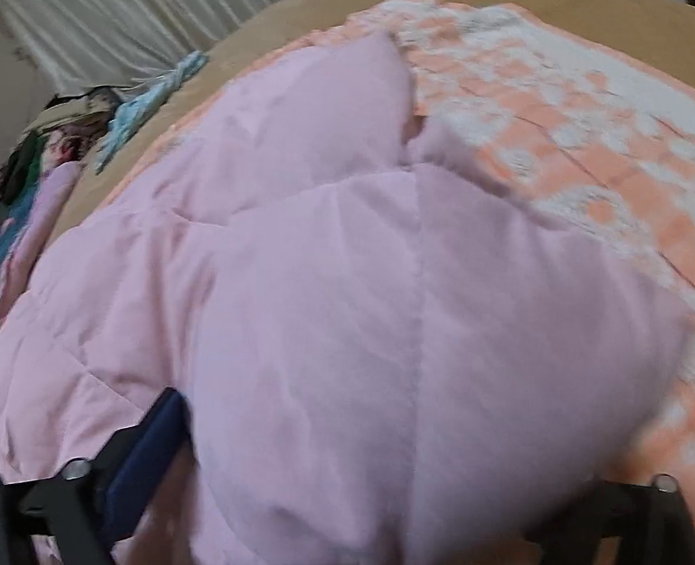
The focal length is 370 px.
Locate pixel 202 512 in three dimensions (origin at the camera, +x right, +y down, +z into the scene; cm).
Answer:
(-4.1, 6.6, 8.2)

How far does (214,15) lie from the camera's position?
1.898 meters

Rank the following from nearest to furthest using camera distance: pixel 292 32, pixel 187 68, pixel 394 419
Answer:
pixel 394 419, pixel 292 32, pixel 187 68

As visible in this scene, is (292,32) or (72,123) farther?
(72,123)

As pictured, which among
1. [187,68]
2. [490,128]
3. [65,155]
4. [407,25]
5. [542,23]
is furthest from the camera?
[65,155]

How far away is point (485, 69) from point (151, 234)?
10.88 inches

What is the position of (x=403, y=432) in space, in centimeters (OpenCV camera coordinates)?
(1.0, 2.7, 6.0)

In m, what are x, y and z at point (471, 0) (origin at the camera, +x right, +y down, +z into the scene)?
(0.170, -0.375, 0.354)

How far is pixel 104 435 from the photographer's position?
9.8 cm

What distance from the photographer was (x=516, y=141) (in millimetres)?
185

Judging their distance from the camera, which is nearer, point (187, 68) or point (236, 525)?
point (236, 525)

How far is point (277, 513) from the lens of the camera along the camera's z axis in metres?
0.062

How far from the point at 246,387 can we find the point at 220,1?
276.4cm

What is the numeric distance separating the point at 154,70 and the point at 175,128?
86.44 inches

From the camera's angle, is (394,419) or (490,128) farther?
(490,128)

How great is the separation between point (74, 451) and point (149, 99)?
1.146 m

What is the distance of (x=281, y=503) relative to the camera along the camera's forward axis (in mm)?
62

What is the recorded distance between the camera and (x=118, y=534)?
0.183 ft

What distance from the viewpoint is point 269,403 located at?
0.073 m

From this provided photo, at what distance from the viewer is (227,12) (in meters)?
1.905

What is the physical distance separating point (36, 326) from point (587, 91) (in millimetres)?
366

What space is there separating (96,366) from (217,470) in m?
0.077

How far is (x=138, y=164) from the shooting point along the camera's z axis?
0.575 metres
